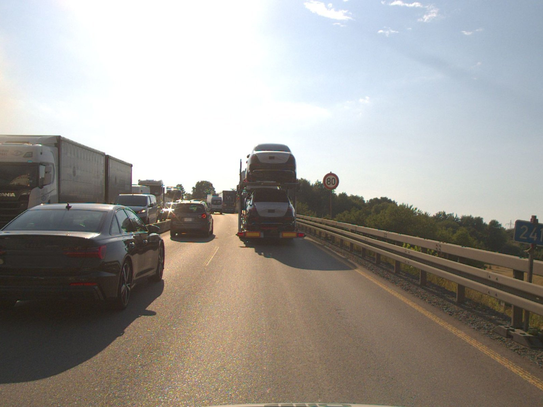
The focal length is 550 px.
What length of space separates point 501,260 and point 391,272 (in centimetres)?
544

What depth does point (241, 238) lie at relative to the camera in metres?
24.1

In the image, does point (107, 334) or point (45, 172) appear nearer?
point (107, 334)

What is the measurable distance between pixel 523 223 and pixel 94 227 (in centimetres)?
516

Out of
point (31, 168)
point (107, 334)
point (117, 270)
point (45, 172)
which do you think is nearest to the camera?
point (107, 334)

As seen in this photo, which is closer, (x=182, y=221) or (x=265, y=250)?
(x=265, y=250)

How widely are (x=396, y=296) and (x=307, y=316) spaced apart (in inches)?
98.4

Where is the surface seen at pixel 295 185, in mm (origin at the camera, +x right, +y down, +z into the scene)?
(1014, -731, 23371)

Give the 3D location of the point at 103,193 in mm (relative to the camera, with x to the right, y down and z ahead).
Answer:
(-9273, -533, 30350)

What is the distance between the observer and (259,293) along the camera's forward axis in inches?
371

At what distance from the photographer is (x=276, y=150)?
2002 centimetres

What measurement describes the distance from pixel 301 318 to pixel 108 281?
101 inches

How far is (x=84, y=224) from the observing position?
6739 millimetres

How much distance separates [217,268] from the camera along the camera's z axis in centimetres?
1295

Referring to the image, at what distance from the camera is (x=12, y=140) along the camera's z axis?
71.8 feet

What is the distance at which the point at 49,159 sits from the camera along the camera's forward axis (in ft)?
71.7

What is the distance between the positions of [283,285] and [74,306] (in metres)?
4.98

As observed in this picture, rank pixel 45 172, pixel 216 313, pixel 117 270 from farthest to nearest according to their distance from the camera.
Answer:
pixel 45 172 → pixel 216 313 → pixel 117 270

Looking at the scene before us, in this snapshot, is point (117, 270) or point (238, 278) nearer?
point (117, 270)

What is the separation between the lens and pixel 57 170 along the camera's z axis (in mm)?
22755

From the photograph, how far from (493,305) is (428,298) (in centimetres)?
106

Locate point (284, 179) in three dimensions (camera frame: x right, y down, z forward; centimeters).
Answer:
(59, -99, 2409)

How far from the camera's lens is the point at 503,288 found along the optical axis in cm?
694
